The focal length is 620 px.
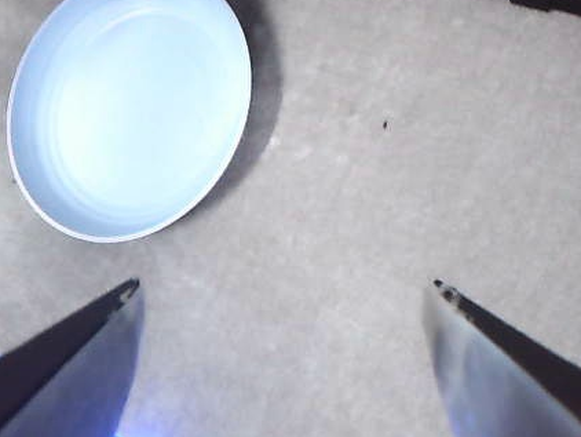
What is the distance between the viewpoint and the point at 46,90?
18.64 inches

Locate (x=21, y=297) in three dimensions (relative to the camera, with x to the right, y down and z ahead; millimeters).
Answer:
(-201, 58, 472)

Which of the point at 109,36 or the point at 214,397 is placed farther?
the point at 109,36

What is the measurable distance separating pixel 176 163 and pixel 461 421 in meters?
0.348

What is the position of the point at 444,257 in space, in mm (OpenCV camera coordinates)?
(90, 23, 367)

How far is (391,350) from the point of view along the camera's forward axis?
0.372m

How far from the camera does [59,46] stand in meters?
0.472

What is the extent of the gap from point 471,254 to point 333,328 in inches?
3.71

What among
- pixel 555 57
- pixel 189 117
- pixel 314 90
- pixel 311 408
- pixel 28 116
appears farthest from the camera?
pixel 28 116

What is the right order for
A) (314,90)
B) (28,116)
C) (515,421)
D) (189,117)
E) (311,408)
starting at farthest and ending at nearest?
(28,116), (189,117), (314,90), (311,408), (515,421)

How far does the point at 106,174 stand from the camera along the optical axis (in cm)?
45.7

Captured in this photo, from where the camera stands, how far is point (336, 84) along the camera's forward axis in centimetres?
40.5

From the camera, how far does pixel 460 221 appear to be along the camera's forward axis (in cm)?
36.6

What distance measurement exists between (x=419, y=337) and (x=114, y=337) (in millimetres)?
281

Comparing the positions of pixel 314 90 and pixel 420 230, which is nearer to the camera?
pixel 420 230

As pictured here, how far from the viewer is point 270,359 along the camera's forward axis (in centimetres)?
39.7

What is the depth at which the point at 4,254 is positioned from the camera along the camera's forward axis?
48.3cm

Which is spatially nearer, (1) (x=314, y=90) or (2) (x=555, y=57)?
(2) (x=555, y=57)

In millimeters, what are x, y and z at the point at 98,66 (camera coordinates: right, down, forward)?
(-147, -116, 472)

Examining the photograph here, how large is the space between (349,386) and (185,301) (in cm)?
12.4

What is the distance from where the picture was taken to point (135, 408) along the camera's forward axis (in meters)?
0.426

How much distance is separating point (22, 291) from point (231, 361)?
0.589 ft

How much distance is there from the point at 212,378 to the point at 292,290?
0.256 feet
